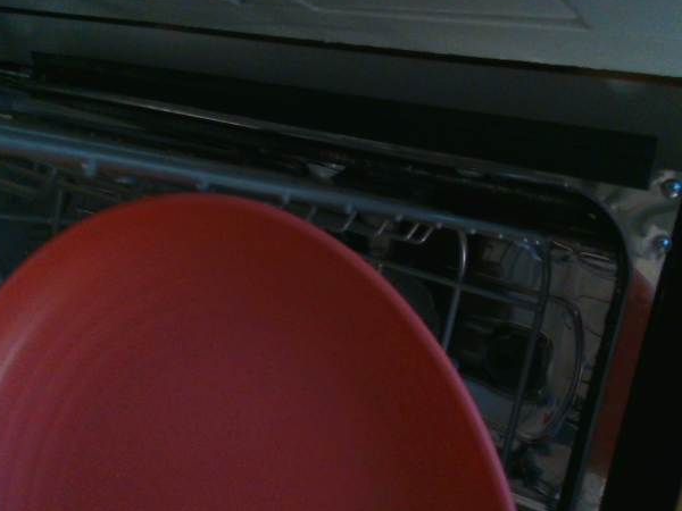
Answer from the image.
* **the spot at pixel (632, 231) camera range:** 31.0 cm
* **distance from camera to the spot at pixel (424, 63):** 35.8 cm
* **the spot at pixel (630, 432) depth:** 31.1 cm
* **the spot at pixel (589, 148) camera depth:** 32.5 cm
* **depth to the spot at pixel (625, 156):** 31.3 cm
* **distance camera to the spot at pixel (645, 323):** 30.8 cm
